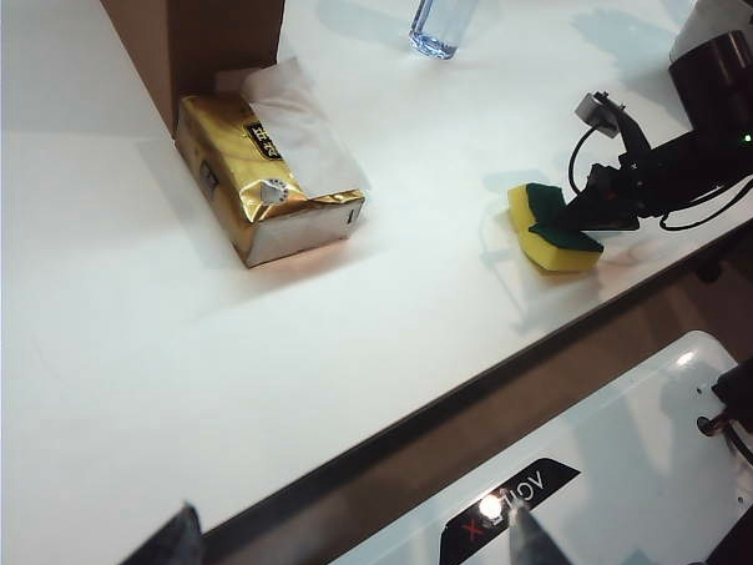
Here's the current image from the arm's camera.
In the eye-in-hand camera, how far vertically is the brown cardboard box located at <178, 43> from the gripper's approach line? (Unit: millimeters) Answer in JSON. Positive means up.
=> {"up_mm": 42}
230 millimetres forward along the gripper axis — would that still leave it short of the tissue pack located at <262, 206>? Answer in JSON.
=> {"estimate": true}
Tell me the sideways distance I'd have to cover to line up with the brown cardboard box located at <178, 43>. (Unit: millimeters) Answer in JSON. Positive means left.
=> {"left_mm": 165}
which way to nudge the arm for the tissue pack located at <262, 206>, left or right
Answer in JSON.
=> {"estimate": "left"}
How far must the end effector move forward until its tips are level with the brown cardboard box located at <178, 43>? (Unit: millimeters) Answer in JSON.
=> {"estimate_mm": 395}
